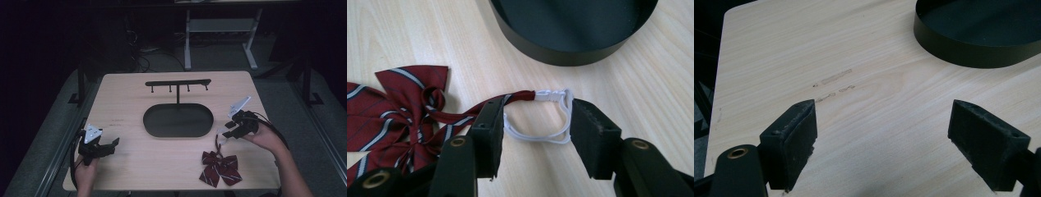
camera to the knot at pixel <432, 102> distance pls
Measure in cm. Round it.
About 16 cm

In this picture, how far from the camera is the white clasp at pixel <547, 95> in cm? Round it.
About 16 cm

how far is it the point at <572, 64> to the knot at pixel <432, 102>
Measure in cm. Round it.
About 14 cm

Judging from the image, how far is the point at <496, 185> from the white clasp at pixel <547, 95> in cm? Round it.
About 9 cm

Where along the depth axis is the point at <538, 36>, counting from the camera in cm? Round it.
About 18 cm

